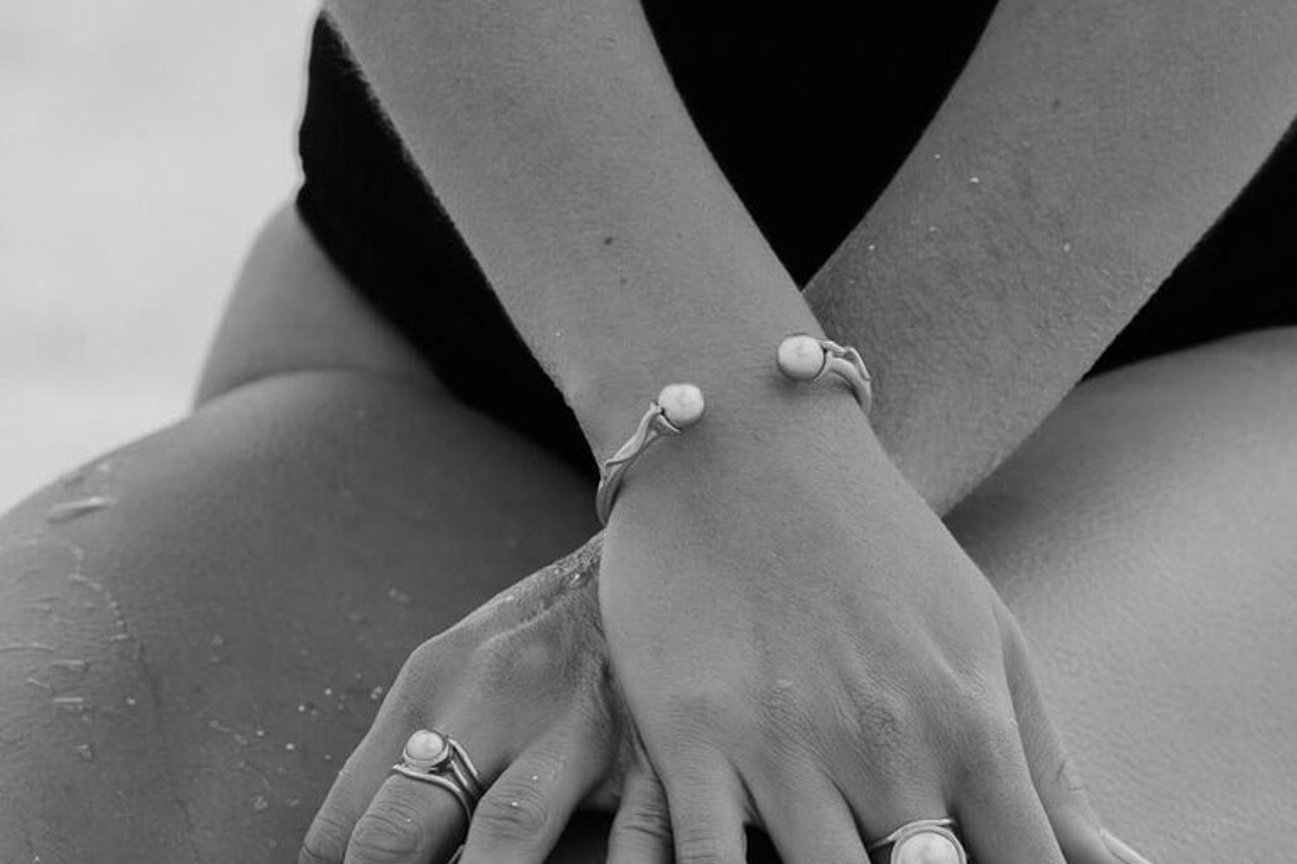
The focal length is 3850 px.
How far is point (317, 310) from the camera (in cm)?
106.0
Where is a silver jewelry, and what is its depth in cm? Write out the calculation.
Location: (646, 435)
Opposite edges: (596, 511), (692, 386)
Size in the image = sqrt((692 - 596)**2 + (511 - 386)**2) = 158 px
True size ~ 3.3 cm
Distance from the camera = focal length * true size / size in the image = 3850 * 3.3 / 158 = 80.4 cm
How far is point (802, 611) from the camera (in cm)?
77.4
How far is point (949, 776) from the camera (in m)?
0.77
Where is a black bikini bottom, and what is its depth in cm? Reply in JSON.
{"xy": [900, 9], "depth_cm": 97.6}
